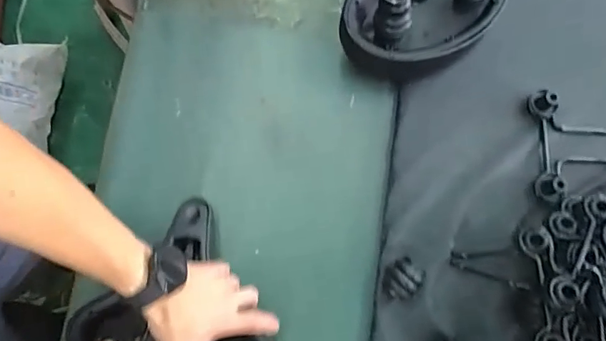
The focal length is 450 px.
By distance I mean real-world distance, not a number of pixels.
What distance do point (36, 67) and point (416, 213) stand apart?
1.193m

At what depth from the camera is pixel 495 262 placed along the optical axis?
59.7cm

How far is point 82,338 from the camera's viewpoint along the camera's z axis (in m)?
0.526

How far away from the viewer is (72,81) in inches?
54.88

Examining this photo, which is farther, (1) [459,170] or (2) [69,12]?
(2) [69,12]

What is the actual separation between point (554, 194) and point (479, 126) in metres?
0.135

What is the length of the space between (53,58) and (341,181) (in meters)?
1.122

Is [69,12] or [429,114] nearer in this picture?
[429,114]

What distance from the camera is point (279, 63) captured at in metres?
0.692

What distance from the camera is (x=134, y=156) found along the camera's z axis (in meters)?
0.621

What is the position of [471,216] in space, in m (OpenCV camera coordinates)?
(0.230, 0.064, 0.637)

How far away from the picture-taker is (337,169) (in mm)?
644

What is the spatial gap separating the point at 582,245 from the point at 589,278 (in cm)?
4.4

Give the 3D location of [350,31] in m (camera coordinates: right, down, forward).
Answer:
(0.062, -0.184, 0.612)

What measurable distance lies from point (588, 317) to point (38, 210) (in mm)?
610

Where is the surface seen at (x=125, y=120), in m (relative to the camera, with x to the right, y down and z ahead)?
(-0.254, -0.072, 0.639)

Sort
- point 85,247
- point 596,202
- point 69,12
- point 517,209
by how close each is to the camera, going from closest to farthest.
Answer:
1. point 85,247
2. point 596,202
3. point 517,209
4. point 69,12

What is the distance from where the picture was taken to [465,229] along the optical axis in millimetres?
633

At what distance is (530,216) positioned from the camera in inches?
25.24

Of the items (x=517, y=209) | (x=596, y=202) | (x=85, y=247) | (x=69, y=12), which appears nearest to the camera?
(x=85, y=247)

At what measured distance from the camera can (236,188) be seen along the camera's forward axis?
0.633 metres

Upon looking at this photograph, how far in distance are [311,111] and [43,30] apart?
1.234m
